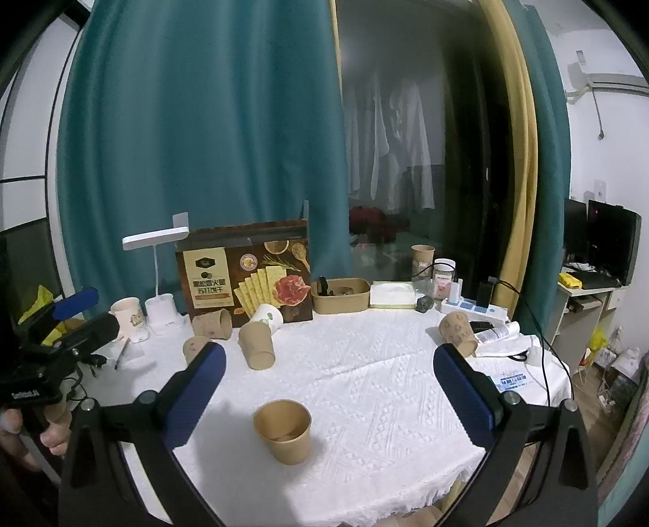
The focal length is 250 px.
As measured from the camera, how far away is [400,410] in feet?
1.147

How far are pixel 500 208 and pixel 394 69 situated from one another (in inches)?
37.30

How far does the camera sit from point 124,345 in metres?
0.465

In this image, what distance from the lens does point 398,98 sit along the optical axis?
3.621ft

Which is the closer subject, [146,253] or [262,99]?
[262,99]

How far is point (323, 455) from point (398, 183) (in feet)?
4.342

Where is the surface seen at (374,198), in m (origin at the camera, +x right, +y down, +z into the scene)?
(0.243, -0.387, 1.257)

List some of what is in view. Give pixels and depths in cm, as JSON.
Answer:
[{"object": "brown cup", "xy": [283, 431], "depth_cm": 30.1}]

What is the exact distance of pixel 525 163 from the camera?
0.668 meters

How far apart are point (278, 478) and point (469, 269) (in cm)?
121.0

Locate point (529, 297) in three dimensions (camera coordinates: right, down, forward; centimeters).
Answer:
(88.6, 11.5, 82.4)

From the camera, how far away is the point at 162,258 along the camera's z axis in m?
0.626

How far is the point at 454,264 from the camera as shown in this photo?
0.669 m

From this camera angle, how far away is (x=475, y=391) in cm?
6.9

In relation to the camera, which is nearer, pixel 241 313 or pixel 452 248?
pixel 241 313

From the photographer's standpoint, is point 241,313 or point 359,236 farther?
point 359,236

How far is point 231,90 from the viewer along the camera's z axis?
502 mm

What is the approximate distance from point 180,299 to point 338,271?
19.84 inches
